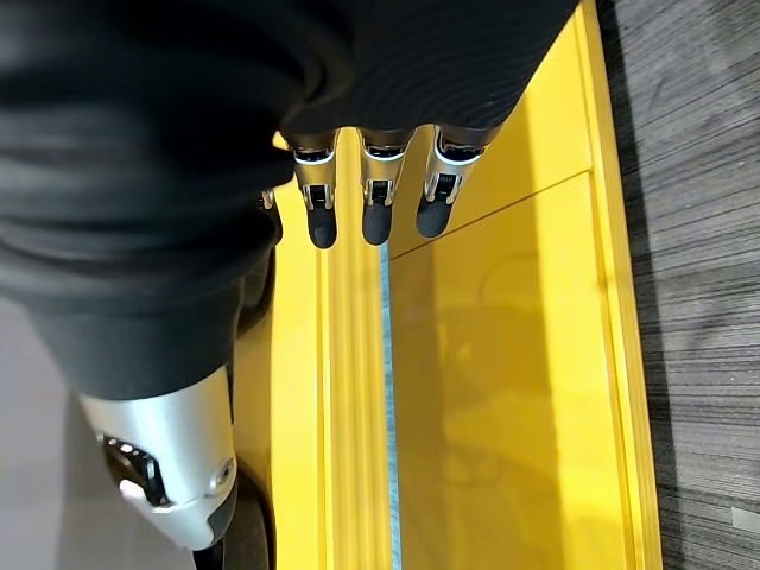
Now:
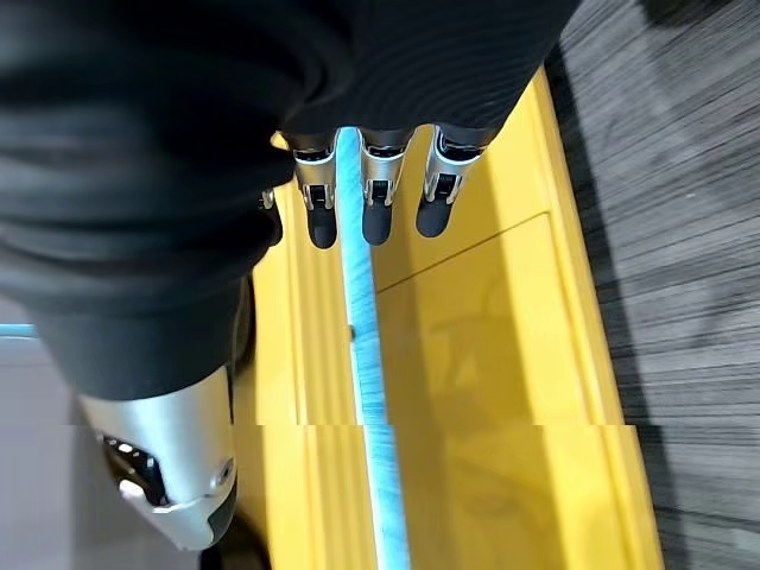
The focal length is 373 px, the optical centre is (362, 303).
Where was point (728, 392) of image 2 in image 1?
[755, 373]
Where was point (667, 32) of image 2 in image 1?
out of view
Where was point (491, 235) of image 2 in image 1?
[522, 196]
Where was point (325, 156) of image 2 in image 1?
on the gripper
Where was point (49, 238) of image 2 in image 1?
on the gripper
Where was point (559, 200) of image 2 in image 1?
[603, 159]
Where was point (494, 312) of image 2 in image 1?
[518, 278]
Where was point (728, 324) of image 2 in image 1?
out of view
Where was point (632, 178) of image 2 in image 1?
[678, 143]
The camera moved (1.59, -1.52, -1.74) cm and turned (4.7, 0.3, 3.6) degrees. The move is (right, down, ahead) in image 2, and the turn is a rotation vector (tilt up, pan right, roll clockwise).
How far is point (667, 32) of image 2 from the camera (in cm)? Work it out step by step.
Same point in image 1: out of view, so can't triangulate
Depth by eye ≈ 41.1 cm
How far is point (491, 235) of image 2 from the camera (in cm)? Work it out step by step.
Same point in image 1: (522, 196)
Lens distortion: small
Without the rotation = (522, 196) rotated by (-4.7, -0.3, -3.6) degrees = (510, 219)
Parallax in x = 510 - 491 = 19 px
Pixels from centre = 510 - 362 = 148 px
Depth = (focal length · move right - pixels from centre · move ahead) / parallax = (373 · 1.59 - 148 · (-1.74)) / 19 = (593.07 - (-257.52)) / 19 = 850.59 / 19 = 44.8 cm
